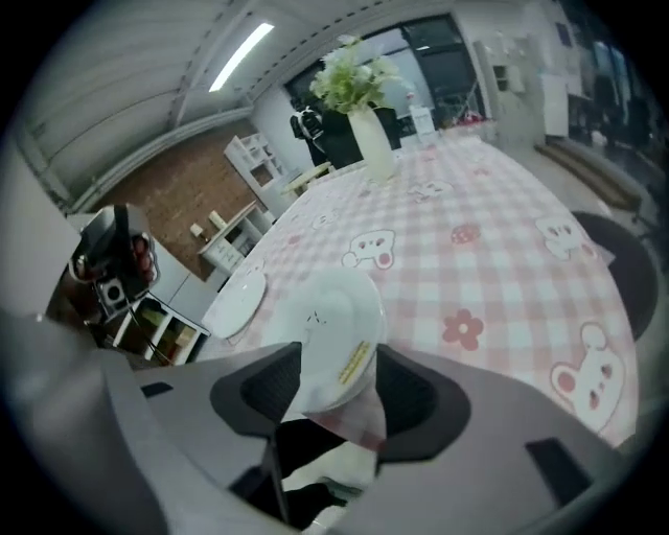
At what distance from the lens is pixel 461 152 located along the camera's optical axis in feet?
0.914

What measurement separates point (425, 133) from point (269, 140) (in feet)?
11.075

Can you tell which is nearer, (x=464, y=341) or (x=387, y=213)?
(x=464, y=341)

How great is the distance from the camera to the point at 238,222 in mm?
2547

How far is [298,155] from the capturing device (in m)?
3.094

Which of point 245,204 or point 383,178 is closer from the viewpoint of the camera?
point 383,178

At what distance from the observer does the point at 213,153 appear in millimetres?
2257

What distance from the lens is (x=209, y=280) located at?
8.349ft

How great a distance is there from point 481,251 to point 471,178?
7.14 inches

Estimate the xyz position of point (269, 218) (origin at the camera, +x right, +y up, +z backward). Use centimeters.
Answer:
(-163.8, 119.1, -347.9)

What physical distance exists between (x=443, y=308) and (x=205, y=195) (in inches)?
146.02

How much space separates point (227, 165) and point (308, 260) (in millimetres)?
3867

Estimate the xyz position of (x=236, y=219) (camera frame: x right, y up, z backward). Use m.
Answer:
(-1.832, 0.888, -2.502)

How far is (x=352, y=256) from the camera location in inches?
8.44

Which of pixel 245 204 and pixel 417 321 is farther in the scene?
pixel 245 204

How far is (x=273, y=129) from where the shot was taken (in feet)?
9.011

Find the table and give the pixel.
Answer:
[503, 261]

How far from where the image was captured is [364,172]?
1.477ft
